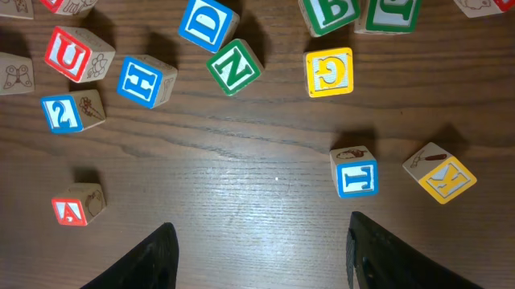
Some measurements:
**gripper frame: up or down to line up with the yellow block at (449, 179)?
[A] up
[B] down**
[B] down

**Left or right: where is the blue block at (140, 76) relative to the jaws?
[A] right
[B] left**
[B] left

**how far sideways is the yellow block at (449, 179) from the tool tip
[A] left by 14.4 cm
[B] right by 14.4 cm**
[B] right by 14.4 cm

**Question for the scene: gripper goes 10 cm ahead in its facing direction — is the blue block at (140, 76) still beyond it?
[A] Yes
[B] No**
[A] Yes

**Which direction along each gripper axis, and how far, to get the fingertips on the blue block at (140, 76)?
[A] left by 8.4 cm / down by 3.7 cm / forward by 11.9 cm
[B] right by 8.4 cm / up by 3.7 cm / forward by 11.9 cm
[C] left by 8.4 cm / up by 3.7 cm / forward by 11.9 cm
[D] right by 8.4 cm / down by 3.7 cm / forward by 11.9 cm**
[C] left by 8.4 cm / up by 3.7 cm / forward by 11.9 cm

